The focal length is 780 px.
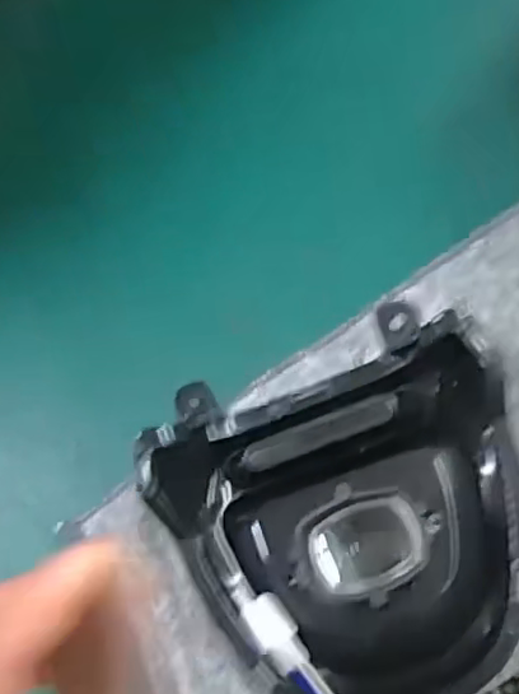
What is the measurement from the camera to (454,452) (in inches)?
11.33

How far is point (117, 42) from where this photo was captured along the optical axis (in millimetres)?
391

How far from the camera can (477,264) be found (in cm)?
32.4

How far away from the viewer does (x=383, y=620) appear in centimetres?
28.1

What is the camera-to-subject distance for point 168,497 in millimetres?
281

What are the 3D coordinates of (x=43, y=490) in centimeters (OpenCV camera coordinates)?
(-9.8, 6.8, 36.4)

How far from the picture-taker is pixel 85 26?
38.6 centimetres

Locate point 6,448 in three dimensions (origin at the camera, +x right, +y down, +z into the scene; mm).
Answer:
(-114, 49, 369)

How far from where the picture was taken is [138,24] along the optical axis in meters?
0.392

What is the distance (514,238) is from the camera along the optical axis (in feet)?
1.061

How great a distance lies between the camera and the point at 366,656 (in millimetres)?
277
